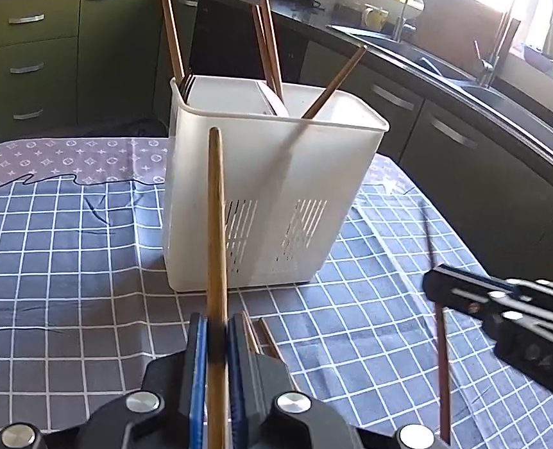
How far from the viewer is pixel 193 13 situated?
55.52 inches

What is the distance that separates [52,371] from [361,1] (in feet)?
5.624

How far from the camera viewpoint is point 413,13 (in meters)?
1.303

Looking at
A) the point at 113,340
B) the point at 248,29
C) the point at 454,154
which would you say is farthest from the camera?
the point at 248,29

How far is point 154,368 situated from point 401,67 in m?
0.949

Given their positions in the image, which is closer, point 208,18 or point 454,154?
point 454,154

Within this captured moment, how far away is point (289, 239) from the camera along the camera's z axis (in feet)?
0.988

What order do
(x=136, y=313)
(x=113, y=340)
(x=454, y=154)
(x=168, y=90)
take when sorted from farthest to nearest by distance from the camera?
(x=168, y=90) > (x=454, y=154) > (x=136, y=313) > (x=113, y=340)

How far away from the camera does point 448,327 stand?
1.163 feet

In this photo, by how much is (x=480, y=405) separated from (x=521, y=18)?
1367 mm

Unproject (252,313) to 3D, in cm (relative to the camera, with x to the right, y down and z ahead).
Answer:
(-1.8, 7.1, 31.1)

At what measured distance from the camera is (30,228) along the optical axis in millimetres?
313

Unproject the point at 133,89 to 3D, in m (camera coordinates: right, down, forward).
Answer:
(-0.675, -0.663, 1.750)

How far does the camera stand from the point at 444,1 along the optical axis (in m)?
1.202

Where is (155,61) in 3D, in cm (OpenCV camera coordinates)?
(-55.9, -78.8, 172.2)

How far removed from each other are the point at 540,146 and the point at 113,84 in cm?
170.7

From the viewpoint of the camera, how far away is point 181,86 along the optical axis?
237mm

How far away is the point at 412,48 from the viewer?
123.2 centimetres

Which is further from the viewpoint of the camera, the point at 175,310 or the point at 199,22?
the point at 199,22

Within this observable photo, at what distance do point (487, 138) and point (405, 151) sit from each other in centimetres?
23.1

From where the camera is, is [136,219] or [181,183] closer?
[181,183]

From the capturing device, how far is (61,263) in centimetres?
29.4

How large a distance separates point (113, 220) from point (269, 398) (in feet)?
1.013
